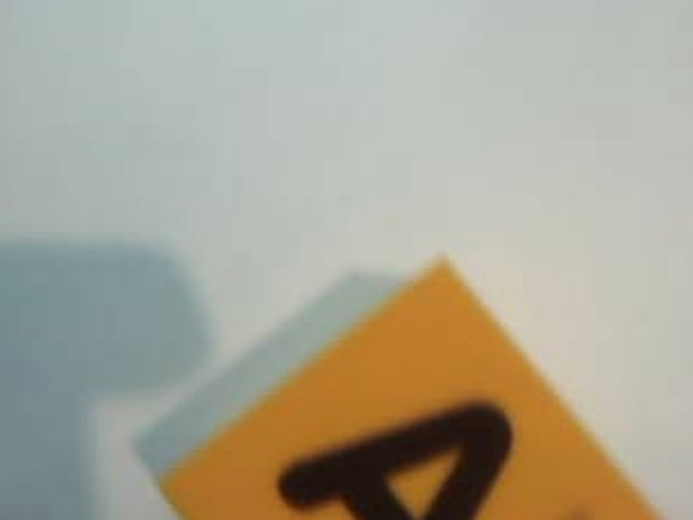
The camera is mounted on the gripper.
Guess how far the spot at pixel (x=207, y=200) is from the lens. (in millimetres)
Around 196mm
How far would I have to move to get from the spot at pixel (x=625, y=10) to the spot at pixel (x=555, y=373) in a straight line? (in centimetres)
Around 7cm
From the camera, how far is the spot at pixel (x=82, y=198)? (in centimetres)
Around 20cm
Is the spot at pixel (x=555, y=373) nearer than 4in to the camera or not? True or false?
False
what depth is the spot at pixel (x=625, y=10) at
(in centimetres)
Around 20cm
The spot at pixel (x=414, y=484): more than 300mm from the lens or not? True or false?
False
